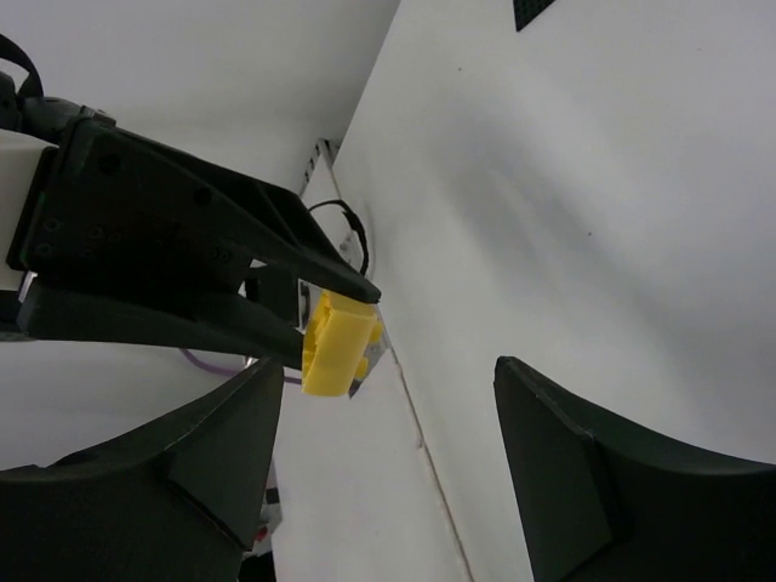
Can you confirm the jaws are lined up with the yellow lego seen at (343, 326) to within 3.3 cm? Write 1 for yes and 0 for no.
1
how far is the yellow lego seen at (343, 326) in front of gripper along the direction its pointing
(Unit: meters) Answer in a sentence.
The forward distance from the fingertips along the approach axis to the yellow lego seen at (343, 326) is 0.022 m.
